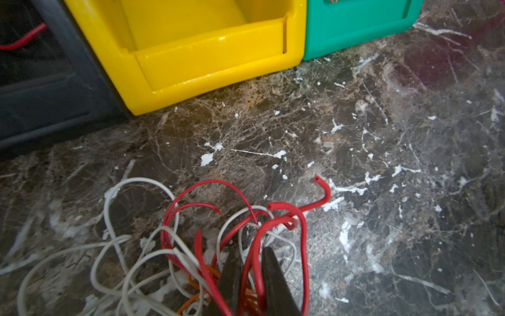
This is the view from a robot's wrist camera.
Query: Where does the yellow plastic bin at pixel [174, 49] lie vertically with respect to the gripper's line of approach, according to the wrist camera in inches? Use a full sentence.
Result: The up/down move of the end effector in its own frame that lines it up with the yellow plastic bin is 3.7 inches up.
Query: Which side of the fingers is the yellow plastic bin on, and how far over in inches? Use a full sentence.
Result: The lateral move that lines the hand up with the yellow plastic bin is 1.6 inches to the left.
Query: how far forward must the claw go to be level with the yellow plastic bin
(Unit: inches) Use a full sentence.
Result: The remaining forward travel before the fingers are even with the yellow plastic bin is 1.9 inches.
